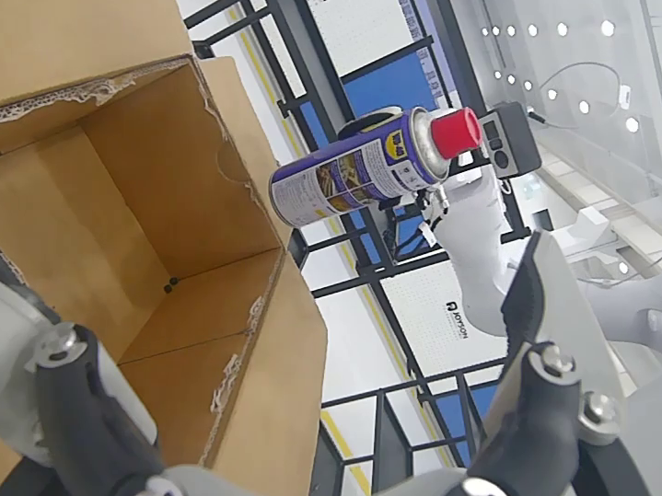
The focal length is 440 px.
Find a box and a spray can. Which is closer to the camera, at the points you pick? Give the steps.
Box: pixel (17, 8), depth ≈ 21.9 cm
Spray can: pixel (398, 157), depth ≈ 34.5 cm
Comparison: 21.9 < 34.5
Answer: box
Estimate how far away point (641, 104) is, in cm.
479.5
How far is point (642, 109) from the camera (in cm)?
481.9
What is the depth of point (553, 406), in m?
0.07
